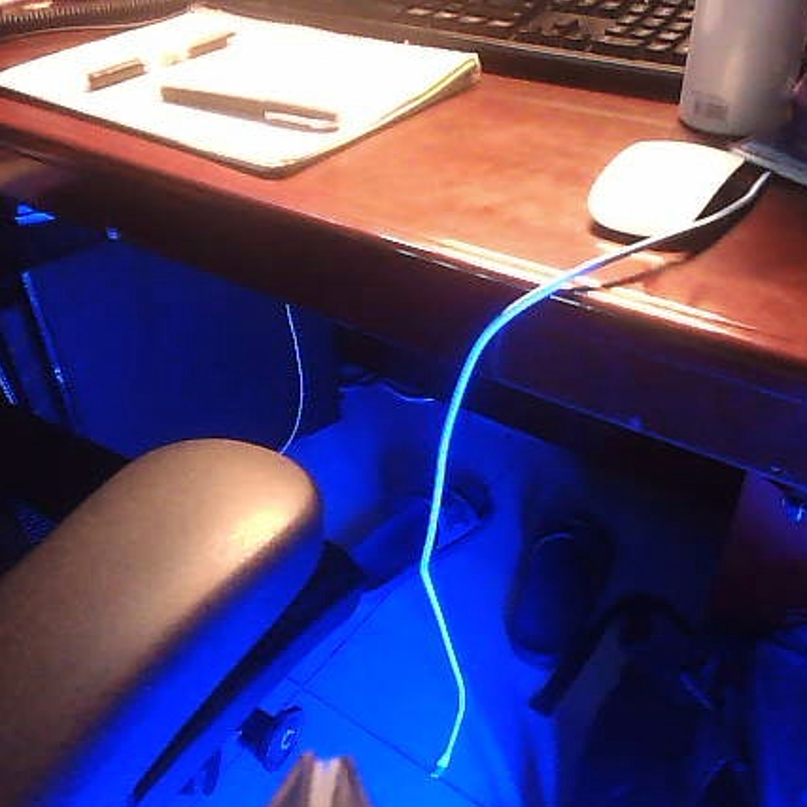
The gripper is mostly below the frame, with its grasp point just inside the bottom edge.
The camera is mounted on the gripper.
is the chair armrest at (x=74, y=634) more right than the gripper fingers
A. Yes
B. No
B. No
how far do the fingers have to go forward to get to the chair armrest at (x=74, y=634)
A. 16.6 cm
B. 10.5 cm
A. 16.6 cm
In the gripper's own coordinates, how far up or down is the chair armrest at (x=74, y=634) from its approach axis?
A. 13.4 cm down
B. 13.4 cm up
A. 13.4 cm down
